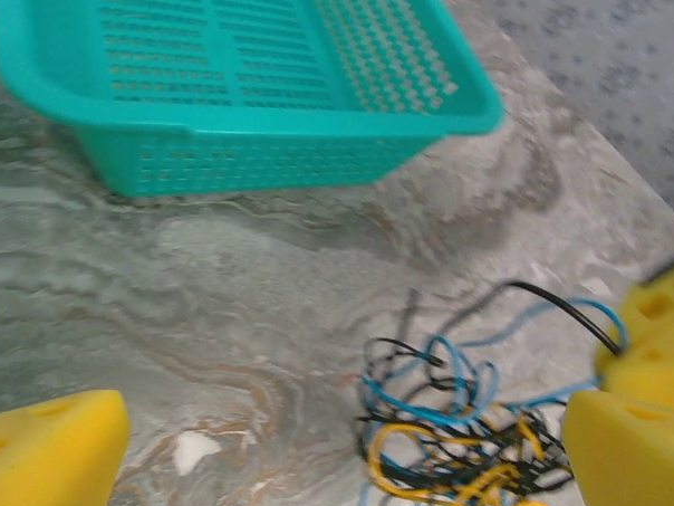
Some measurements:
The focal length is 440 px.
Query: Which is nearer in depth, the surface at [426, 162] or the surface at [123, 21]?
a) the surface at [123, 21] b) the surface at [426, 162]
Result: a
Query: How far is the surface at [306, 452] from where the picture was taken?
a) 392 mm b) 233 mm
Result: b
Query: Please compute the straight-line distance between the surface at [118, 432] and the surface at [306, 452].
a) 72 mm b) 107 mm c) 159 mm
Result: c
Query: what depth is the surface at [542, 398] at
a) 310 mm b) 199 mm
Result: a
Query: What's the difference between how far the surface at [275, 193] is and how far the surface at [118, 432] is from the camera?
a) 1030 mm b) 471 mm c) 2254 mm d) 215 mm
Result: d
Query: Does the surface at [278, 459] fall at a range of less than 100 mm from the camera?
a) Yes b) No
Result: b
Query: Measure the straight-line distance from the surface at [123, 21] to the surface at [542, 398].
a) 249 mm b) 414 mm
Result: b
